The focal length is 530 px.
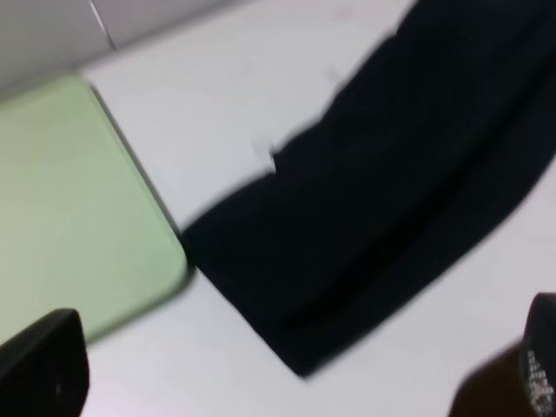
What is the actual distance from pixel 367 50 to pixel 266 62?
120 millimetres

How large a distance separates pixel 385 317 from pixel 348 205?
107mm

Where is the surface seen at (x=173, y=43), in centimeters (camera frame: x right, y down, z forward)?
(-13.3, -20.8, 68.2)

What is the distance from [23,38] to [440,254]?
518 mm

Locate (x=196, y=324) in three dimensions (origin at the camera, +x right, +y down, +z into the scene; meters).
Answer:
(-0.067, 0.100, 0.442)

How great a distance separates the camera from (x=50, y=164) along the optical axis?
562mm

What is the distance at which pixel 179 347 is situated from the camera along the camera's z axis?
1.415 feet

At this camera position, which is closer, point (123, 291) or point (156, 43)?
point (123, 291)

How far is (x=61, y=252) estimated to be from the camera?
493mm

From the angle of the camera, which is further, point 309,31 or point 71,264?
point 309,31

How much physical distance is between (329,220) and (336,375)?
0.450 ft

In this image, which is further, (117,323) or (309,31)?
(309,31)

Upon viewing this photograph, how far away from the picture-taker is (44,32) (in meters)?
0.625

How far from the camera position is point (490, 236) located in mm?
456

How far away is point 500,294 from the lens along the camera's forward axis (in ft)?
1.390

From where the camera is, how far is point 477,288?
0.429m

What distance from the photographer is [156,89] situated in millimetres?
628

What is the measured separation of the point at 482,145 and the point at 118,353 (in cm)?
36.7

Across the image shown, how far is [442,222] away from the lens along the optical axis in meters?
0.462

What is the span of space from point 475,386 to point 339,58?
0.388 meters

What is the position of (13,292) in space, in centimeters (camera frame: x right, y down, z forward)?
(-23.4, 7.7, 47.4)
